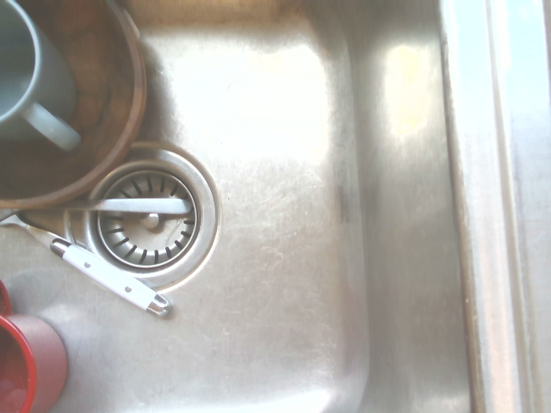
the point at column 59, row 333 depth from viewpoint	38.6 centimetres.
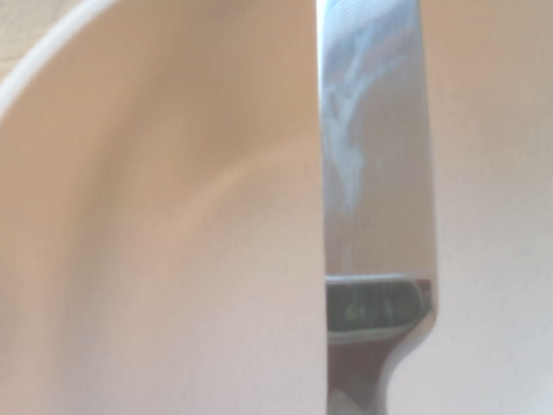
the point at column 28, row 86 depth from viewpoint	16.2 centimetres.
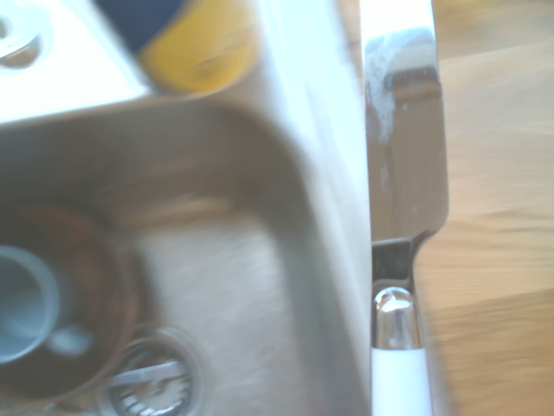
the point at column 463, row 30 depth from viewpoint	32.5 centimetres.
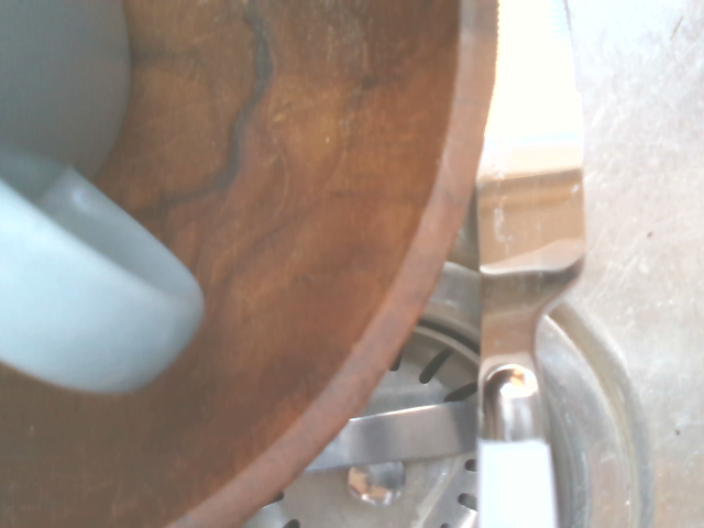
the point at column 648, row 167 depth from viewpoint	13.7 centimetres.
